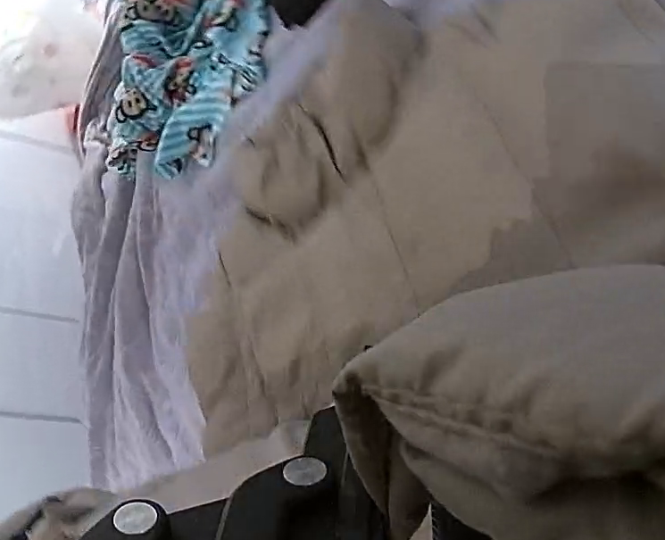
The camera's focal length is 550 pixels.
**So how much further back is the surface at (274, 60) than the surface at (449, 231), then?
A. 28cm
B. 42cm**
A. 28cm

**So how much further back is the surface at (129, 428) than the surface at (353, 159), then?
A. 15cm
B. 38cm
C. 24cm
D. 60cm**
B. 38cm

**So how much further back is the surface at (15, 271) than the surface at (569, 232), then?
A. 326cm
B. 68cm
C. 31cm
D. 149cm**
D. 149cm

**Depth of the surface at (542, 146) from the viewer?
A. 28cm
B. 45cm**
A. 28cm

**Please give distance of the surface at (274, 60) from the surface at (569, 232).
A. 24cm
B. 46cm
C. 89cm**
B. 46cm

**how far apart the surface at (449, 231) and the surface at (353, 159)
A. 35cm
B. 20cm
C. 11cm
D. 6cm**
C. 11cm

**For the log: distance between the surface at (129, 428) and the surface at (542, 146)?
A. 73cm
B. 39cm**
A. 73cm

